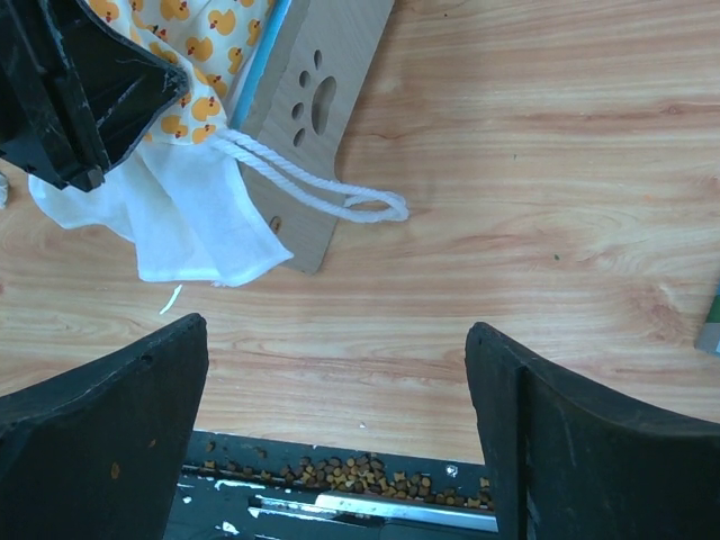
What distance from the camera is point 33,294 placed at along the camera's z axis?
1.542 feet

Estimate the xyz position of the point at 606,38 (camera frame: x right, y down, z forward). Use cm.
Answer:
(18.4, -17.2, 35.7)

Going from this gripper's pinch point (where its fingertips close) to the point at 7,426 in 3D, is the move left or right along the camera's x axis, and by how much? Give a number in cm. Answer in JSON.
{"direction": "left", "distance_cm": 4.1}

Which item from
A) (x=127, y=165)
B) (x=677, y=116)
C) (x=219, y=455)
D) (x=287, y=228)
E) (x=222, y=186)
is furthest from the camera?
(x=219, y=455)

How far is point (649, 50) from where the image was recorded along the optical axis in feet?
1.144

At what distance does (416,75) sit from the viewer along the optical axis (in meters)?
0.392

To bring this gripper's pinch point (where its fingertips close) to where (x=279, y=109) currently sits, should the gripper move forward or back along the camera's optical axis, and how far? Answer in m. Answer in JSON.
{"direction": "forward", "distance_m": 0.124}

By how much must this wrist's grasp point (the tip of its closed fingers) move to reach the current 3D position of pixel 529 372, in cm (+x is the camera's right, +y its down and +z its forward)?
(4.1, 0.3, -5.3)

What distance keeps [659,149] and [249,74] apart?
28.9cm

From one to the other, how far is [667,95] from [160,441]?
0.389m

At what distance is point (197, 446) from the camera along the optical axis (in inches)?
16.81

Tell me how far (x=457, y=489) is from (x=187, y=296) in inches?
10.83

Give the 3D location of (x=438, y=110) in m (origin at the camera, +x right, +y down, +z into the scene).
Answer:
(0.062, -0.127, 0.384)

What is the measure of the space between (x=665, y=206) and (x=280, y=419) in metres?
0.327

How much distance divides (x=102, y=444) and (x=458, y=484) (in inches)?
13.11

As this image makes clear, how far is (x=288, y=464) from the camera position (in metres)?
0.406

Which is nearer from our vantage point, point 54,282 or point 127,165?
point 127,165

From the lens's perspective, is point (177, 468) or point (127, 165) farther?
point (127, 165)

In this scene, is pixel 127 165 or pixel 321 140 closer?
pixel 127 165

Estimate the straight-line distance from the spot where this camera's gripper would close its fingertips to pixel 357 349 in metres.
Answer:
0.236

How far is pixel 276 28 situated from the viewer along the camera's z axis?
0.313 metres

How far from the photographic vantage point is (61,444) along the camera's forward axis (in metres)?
0.075

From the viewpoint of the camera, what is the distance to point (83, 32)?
18.9cm

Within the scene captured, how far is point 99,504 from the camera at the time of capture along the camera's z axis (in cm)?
8.6

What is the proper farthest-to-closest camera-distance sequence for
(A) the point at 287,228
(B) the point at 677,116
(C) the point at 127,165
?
(B) the point at 677,116 → (A) the point at 287,228 → (C) the point at 127,165

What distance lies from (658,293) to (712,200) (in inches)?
2.85

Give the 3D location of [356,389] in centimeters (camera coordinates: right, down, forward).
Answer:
(-0.3, 9.4, 37.7)
